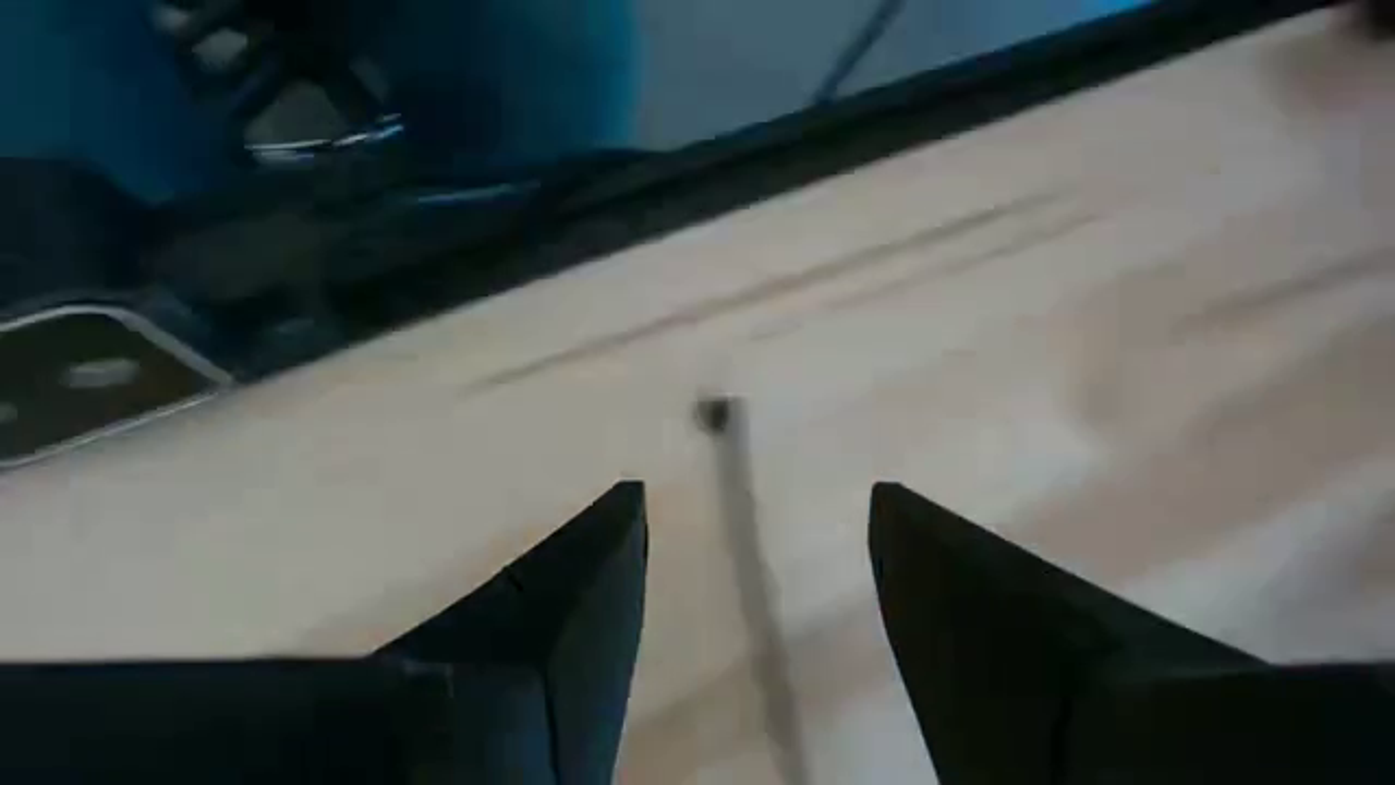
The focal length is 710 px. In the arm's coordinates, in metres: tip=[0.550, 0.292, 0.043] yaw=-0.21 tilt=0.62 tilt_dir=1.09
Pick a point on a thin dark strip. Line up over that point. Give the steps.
Thin dark strip: at (744, 554)
Where the gripper would land: (710, 529)
Error right in the picture ≈ 0.008 m
Error up in the picture ≈ -0.004 m
Picture right, in the arm's axes = (cos(yaw), sin(yaw)) = (cos(-0.21), sin(-0.21)) = (0.978, -0.208)
Picture up, in the arm's axes = (-sin(yaw), cos(yaw)) = (0.208, 0.978)
Move = error right × picture right + error up × picture up = 0.008 × (0.978, -0.208) + (-0.004) × (0.208, 0.978) = (0.007, -0.006) m
Goal = tip + move = (0.550, 0.292) + (0.007, -0.006) = (0.557, 0.286) m
Distance to move = √(0.007² + (-0.006)²) = 0.009 m
Lined up to begin with (within 0.02 m)? 0.009 < 0.02, so yes
